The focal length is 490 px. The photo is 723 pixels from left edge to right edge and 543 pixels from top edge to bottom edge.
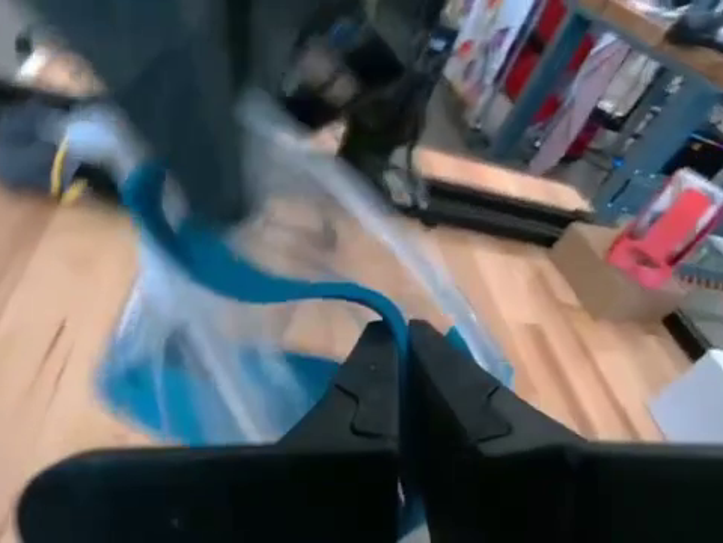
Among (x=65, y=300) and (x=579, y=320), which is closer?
(x=65, y=300)

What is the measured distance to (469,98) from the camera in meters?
2.933

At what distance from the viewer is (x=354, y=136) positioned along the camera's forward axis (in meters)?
0.486

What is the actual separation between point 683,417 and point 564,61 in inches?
59.61

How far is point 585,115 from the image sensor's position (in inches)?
107.09

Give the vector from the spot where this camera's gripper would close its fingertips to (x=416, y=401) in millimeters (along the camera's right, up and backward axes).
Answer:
(0, -5, 21)

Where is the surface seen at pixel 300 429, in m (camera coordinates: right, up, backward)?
(-0.008, -0.020, -0.063)

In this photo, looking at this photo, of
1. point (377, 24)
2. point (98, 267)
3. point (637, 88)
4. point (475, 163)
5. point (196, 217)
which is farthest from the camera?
point (637, 88)

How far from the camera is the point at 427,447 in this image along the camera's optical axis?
0.083 metres

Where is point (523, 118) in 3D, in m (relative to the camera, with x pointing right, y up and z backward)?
(0.587, 0.555, -1.772)

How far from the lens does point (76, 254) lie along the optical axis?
35.4cm

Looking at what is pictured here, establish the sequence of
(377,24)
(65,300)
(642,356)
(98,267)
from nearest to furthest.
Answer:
1. (377,24)
2. (65,300)
3. (98,267)
4. (642,356)

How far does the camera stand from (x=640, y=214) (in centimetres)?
50.8

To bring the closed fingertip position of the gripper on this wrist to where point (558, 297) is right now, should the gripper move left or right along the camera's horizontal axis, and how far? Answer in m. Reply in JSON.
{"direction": "right", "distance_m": 0.203}

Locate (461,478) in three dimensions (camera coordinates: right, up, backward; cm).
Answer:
(1.4, -2.8, -6.6)

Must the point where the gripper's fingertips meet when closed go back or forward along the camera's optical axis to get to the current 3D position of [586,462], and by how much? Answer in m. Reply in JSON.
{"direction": "back", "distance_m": 0.071}

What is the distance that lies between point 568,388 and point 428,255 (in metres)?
0.181

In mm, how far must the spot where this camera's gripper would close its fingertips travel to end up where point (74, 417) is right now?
242

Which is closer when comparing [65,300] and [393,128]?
[65,300]

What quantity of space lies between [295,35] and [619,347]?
488 mm

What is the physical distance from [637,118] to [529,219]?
3304mm

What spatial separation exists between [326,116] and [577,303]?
0.424 m

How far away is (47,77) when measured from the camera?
1.686 feet

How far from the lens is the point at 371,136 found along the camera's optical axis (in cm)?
47.5

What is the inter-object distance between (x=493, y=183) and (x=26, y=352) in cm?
57.2

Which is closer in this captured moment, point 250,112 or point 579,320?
point 250,112

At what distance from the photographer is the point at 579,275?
21.45 inches
